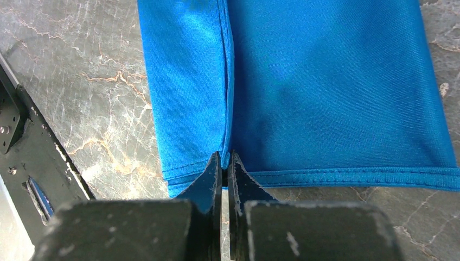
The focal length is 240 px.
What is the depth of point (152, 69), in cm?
17.1
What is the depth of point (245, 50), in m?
0.15
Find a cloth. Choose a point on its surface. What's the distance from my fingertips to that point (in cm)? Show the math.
Where the fingertips would meet: at (226, 157), depth ≈ 15.0 cm
Cloth: at (293, 81), depth ≈ 13.5 cm
Ahead = object depth − fingertip depth = 13.5 − 15.0 = -1.5 cm
Right of the fingertips ≈ 3.9 cm
Down from the fingertips ≈ -4.6 cm
Straight-line distance = √(ahead² + right² + down²) = √((-1.5)² + 3.9² + (-4.6)²) = 6.2 cm
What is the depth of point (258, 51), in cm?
14.5
